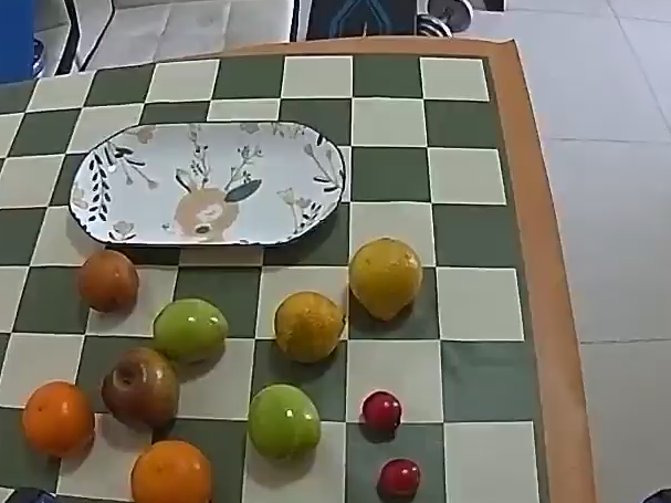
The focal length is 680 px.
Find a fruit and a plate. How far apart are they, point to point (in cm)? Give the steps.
Fruit: at (383, 272), depth ≈ 57.7 cm
Plate: at (198, 182), depth ≈ 68.7 cm
Offset across the image ≈ 20.8 cm
Depth offset = 68.7 − 57.7 = 11.0 cm
Distance = √(offset across the image² + depth offset²) = √(20.8² + 11.0²) = 23.5 cm
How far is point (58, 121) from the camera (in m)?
0.76
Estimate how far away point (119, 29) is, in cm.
133.0
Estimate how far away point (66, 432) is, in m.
0.52
